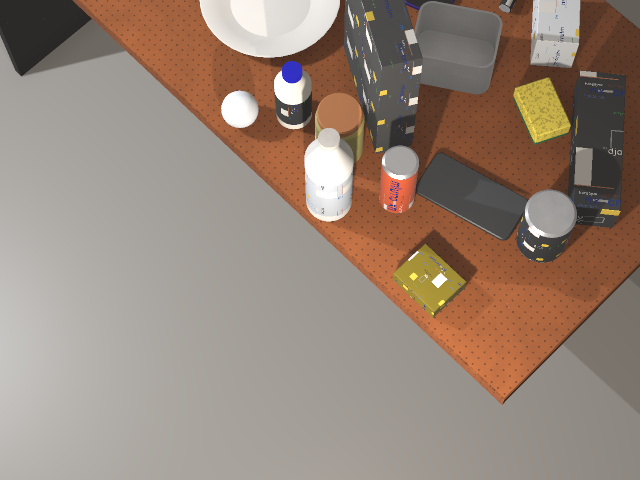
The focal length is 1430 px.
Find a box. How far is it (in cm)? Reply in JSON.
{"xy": [597, 147], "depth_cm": 211.6}
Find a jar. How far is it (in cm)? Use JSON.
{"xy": [343, 120], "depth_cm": 207.2}
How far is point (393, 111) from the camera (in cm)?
206.3
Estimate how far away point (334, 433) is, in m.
2.764
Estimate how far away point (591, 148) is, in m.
2.115
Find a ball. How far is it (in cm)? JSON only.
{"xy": [239, 109], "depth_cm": 215.5}
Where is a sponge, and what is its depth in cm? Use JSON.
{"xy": [541, 110], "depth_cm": 217.6}
